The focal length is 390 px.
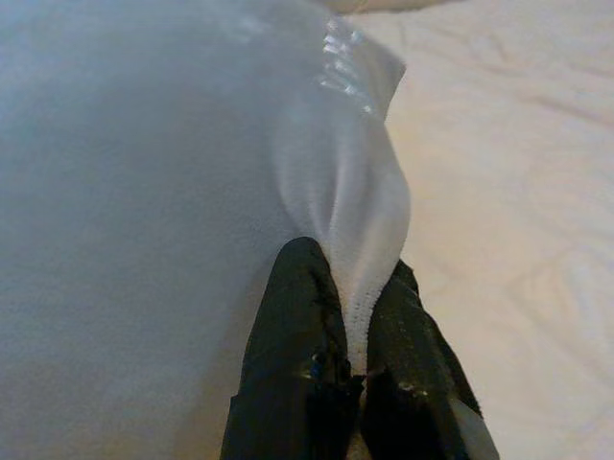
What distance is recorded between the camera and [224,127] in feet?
0.409

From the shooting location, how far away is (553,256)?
297 millimetres

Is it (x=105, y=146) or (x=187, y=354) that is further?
(x=105, y=146)

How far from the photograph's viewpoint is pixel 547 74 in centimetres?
52.1

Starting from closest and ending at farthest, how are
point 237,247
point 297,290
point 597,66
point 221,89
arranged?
point 297,290
point 237,247
point 221,89
point 597,66

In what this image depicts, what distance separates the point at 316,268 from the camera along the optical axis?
76 millimetres

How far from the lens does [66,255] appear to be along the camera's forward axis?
0.093 meters

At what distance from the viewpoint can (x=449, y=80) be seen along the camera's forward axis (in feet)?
1.803

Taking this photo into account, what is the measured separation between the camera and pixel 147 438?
7.9 cm

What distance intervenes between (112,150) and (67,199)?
0.020 meters

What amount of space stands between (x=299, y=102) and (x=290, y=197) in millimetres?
43

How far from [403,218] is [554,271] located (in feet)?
0.808

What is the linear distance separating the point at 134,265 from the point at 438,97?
50.6 cm

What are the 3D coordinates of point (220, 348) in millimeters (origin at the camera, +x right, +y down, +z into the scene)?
(-20, 27, 87)

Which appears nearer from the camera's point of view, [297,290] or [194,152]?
[297,290]

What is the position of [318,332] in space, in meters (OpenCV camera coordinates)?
(0.002, 0.017, 0.062)

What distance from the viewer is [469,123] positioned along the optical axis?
1.505 feet
